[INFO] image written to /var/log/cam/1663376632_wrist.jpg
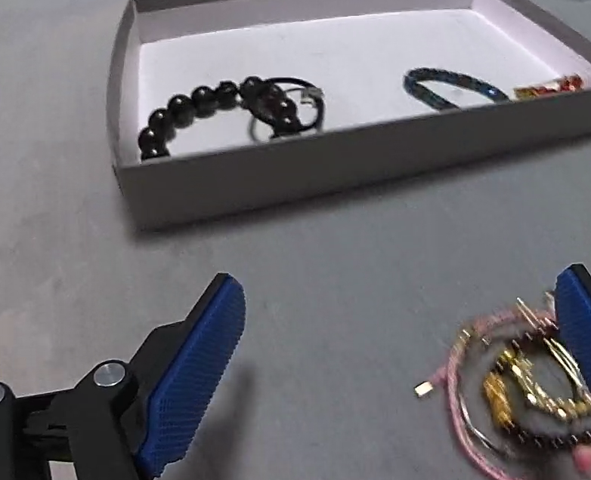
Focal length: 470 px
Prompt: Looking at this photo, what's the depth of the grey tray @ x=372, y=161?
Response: About 194 mm.

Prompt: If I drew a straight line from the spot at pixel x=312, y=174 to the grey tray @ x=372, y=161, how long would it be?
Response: About 27 mm.

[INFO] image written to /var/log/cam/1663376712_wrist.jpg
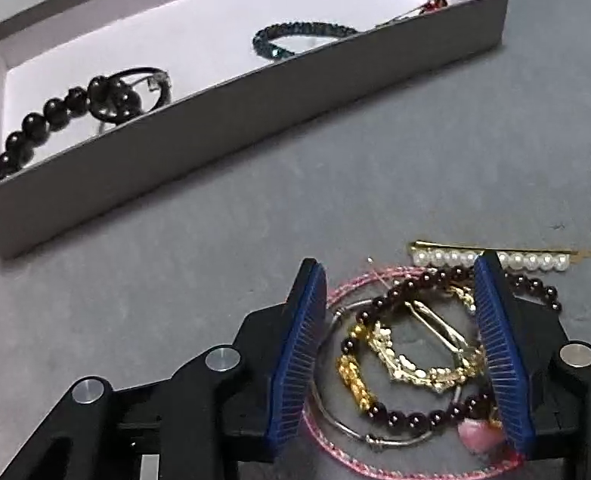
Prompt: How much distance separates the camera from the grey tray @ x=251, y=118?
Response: About 187 mm.

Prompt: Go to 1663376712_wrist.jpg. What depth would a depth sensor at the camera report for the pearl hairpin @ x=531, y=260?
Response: About 145 mm.

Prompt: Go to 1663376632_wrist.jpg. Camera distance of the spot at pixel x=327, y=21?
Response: About 326 mm.

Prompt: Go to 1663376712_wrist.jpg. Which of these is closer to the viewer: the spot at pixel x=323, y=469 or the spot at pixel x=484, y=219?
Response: The spot at pixel x=323, y=469.

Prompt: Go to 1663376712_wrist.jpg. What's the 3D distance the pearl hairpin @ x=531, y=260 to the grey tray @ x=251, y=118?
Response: About 122 mm.

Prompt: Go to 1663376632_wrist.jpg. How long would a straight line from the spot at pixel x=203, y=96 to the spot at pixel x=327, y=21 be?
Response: About 146 mm.

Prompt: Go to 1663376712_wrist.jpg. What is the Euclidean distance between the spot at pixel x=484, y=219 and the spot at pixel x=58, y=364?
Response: About 163 mm.

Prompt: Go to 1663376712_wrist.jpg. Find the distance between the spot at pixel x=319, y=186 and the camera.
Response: About 183 mm.

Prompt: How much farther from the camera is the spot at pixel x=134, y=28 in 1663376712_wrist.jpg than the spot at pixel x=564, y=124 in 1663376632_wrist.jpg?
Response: 67 mm.

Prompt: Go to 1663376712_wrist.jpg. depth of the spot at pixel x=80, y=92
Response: About 223 mm.

